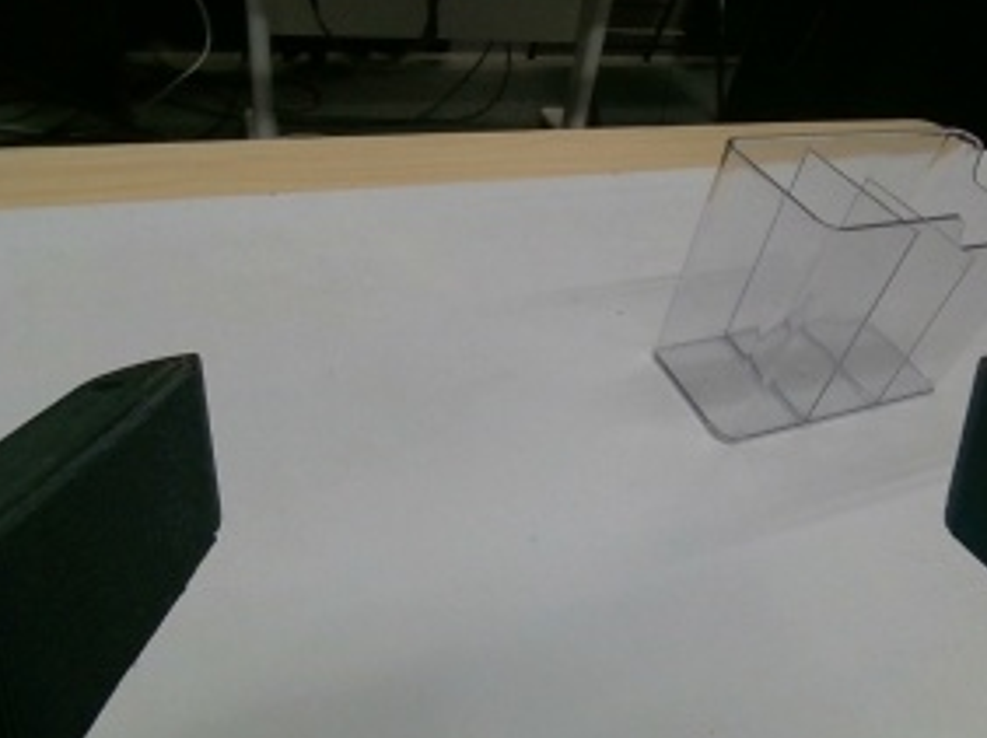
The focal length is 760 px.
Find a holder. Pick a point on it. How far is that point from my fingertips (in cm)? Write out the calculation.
Where the fingertips would meet: pixel (600, 387), depth ≈ 11.2 cm
Holder: pixel (859, 257), depth ≈ 25.1 cm
Forward = object depth − fingertip depth = 25.1 − 11.2 = 13.9 cm
Right of the fingertips ≈ 9.8 cm
Down from the fingertips ≈ -4.1 cm
Total distance = √(forward² + right² + down²) = √(13.9² + 9.8² + (-4.1)²) = 17.5 cm
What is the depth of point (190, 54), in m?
1.730
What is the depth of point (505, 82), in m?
2.064
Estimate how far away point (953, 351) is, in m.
0.329
